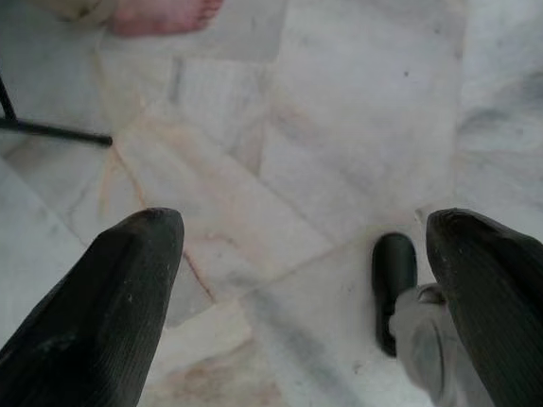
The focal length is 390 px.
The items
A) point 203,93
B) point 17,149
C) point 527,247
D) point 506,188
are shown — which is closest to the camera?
point 527,247

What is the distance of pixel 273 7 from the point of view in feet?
2.347

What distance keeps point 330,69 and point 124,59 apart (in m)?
0.441

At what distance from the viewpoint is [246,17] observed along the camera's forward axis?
728 millimetres

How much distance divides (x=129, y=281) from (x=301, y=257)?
1.966ft

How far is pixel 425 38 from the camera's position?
2.124ft

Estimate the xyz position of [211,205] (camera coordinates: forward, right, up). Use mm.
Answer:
(701, -109, -3)

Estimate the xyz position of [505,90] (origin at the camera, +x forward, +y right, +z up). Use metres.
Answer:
(0.616, 0.388, 0.188)

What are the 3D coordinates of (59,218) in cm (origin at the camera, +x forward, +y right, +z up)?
(79.8, -44.0, -3.1)

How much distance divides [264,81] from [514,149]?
44.1 centimetres

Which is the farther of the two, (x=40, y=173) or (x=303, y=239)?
(x=40, y=173)

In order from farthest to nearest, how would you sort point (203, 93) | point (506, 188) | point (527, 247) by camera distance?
point (203, 93), point (506, 188), point (527, 247)

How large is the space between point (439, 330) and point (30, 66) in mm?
984

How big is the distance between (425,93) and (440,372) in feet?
1.585

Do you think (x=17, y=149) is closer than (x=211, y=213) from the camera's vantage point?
No

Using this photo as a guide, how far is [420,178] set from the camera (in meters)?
0.630

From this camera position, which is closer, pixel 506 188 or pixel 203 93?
pixel 506 188

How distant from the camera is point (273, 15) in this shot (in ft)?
2.341

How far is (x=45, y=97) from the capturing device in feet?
2.804

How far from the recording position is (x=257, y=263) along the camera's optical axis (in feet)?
2.198

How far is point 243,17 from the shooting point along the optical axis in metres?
0.729

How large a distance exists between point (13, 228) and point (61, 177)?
160mm

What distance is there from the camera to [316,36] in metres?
0.690
